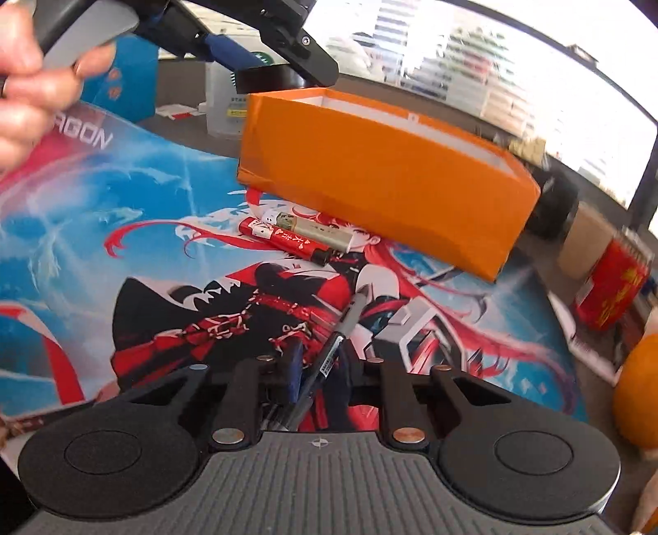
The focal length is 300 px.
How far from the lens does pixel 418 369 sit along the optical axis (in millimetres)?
177

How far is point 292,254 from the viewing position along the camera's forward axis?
0.242 metres

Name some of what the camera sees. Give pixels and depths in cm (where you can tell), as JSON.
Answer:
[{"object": "printed mat", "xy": [123, 231], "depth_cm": 22.8}, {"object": "pale tube", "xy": [316, 234], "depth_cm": 25.5}, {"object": "red lighter", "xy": [283, 242], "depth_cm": 24.0}, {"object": "black pen", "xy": [329, 362]}]

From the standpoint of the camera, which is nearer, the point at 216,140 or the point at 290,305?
the point at 290,305

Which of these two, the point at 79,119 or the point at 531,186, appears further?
the point at 79,119

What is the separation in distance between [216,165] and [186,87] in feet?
1.510

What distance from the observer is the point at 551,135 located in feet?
1.310

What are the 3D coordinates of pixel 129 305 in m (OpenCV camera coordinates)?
(-0.121, 0.020, 0.172)

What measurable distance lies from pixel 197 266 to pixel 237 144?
0.300 m

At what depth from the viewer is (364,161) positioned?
0.829ft

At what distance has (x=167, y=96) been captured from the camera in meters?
0.643

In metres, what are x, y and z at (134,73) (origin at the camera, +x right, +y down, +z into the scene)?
(-0.358, -0.395, 0.429)

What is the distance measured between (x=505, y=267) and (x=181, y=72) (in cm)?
79.5

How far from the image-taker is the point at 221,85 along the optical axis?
394mm

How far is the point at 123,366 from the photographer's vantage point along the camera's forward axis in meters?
0.140

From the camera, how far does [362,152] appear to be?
24.9cm

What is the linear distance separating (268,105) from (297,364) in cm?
24.7

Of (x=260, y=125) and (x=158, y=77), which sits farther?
(x=158, y=77)
